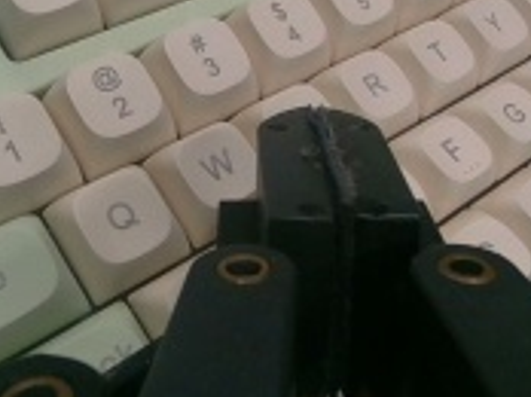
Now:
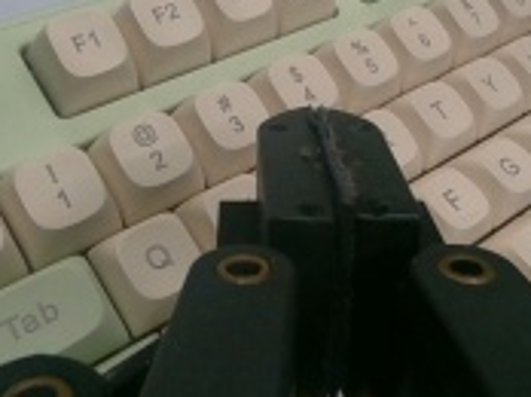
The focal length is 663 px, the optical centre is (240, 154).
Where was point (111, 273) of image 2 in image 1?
[68, 234]
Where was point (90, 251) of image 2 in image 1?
[44, 211]
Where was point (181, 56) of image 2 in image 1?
out of view
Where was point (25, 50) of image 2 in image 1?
out of view
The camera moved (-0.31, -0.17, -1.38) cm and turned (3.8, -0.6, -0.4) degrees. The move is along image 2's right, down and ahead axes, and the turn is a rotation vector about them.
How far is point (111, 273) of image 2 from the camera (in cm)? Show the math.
Same point in image 1: (68, 234)
Lens distortion: small
Corrected for the turn = (68, 234) rotated by (-3.8, 0.6, 0.4) degrees = (73, 278)
Parallax in x = 73 − 111 = -38 px
Pixels from centre = 73 − 240 = -167 px
Depth = (focal length × move right − pixels from centre × move ahead) / parallax = (663 × (-0.31) − (-167) × (-1.38)) / (-38) = (-205.53 − 230.46) / (-38) = -435.99 / (-38) = 11.5 cm
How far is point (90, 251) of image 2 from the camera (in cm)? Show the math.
Same point in image 1: (44, 211)
Lens distortion: small
Corrected for the turn = (44, 211) rotated by (-3.8, 0.6, 0.4) degrees = (49, 254)
Parallax in x = 49 − 90 = -41 px
Pixels from centre = 49 − 240 = -191 px
Depth = (focal length × move right − pixels from centre × move ahead) / parallax = (663 × (-0.31) − (-191) × (-1.38)) / (-41) = (-205.53 − 263.58) / (-41) = -469.11 / (-41) = 11.4 cm
